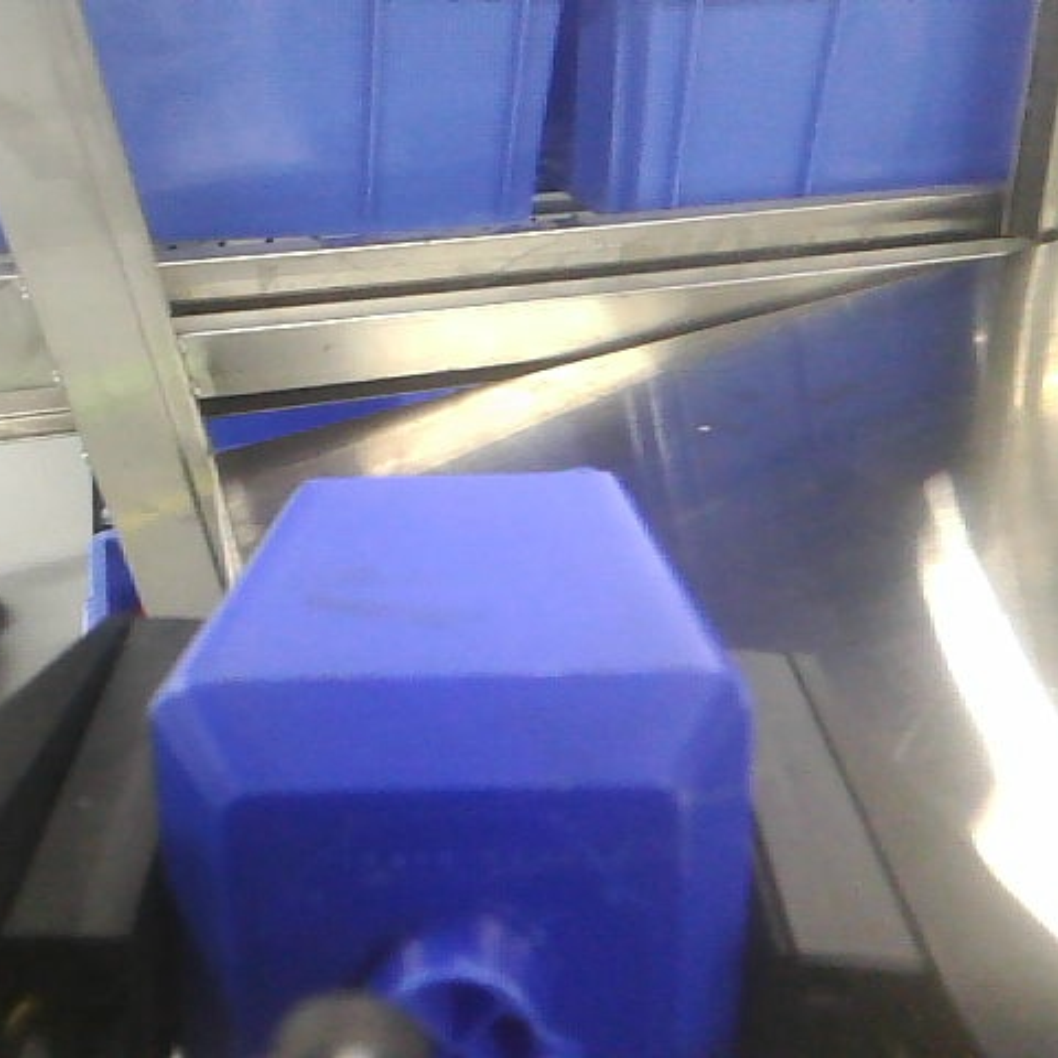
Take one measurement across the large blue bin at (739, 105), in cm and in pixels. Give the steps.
Real size ~ 28.5 cm
Edge pixels: (576, 105), (1021, 105)
Size in the image = 1021 - 576 = 445 px
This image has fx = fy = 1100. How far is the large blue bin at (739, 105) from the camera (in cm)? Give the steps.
Distance = focal length * real size / size in the image = 1100 * 28.5 / 445 = 70.4 cm
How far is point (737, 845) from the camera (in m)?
0.08
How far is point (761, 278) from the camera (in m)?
0.68
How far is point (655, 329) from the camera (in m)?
0.68
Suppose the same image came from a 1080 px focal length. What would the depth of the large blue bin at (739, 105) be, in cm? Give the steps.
Distance = focal length * real size / size in the image = 1080 * 28.5 / 445 = 69.2 cm
